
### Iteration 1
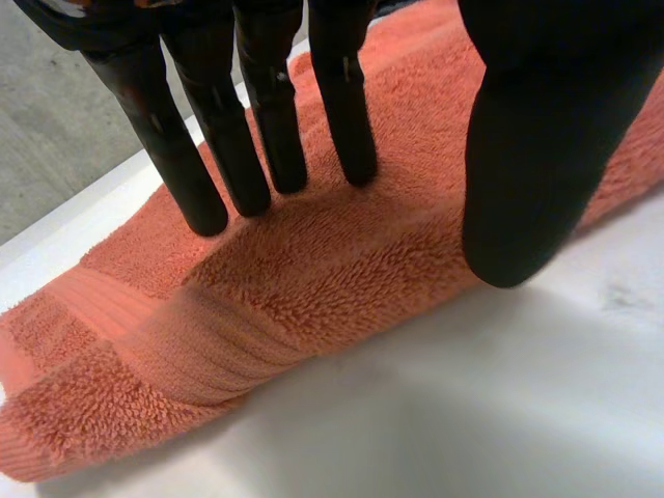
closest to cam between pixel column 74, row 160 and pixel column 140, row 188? Pixel column 140, row 188
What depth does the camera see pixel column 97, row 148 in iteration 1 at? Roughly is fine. 0.60 meters
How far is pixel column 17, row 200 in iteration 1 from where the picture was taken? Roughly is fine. 0.54 meters

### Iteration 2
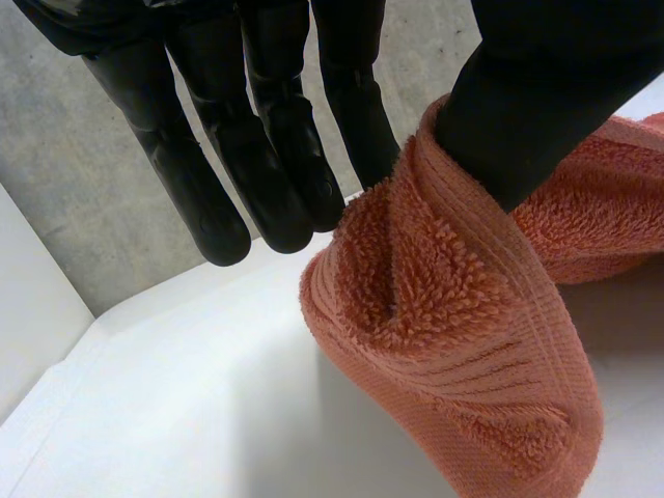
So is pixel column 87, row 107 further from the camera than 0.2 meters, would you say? Yep
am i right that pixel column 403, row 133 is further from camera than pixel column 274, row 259 Yep
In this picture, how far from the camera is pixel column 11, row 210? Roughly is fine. 0.54 meters
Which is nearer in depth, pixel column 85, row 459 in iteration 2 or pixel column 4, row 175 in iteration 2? Pixel column 85, row 459 in iteration 2

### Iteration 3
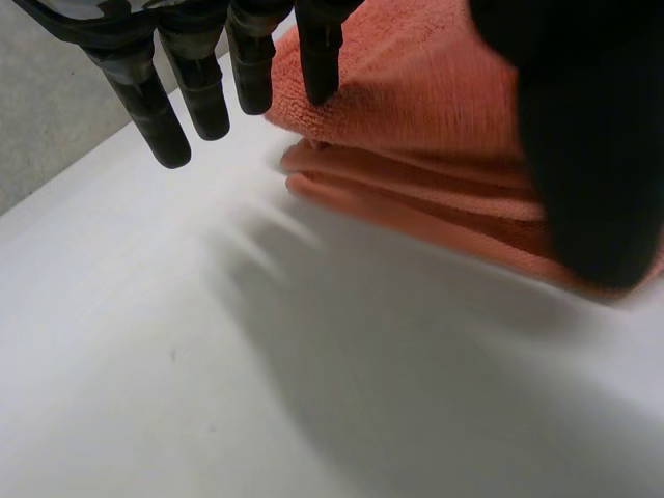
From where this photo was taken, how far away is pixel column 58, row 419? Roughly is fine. 0.19 meters
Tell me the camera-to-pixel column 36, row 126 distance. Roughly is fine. 0.54 meters
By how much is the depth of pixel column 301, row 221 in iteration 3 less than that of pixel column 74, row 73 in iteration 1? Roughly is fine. 0.34 meters

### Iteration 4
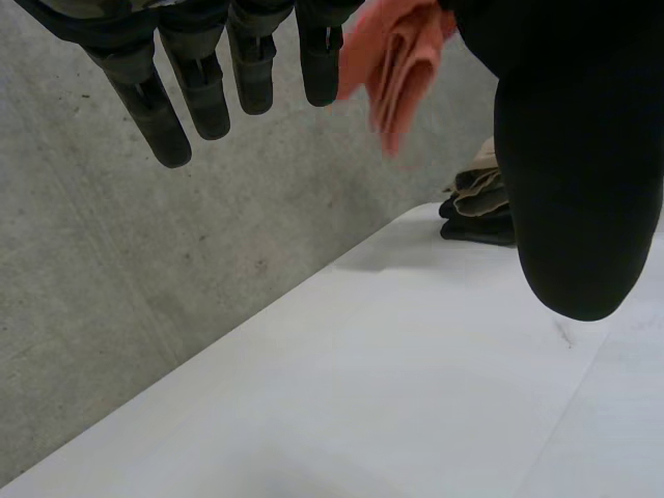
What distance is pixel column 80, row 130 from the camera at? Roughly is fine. 0.58 meters
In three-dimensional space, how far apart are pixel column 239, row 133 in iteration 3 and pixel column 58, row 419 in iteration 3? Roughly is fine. 0.24 meters
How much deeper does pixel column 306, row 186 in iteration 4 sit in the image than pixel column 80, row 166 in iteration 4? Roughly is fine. 0.24 meters
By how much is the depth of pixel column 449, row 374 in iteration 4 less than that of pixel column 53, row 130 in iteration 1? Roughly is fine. 0.17 meters
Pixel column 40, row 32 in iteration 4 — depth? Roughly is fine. 0.55 meters
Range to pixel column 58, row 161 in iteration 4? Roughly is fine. 0.56 meters
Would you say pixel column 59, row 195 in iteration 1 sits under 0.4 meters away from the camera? Nope
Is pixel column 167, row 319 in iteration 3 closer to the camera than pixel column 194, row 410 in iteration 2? Yep
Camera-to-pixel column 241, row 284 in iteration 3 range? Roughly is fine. 0.21 meters
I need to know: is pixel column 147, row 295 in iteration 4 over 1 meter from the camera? Nope
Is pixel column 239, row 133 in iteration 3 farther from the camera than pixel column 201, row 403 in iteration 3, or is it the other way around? Pixel column 239, row 133 in iteration 3
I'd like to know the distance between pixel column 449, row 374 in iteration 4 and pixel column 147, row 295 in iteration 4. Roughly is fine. 0.47 meters
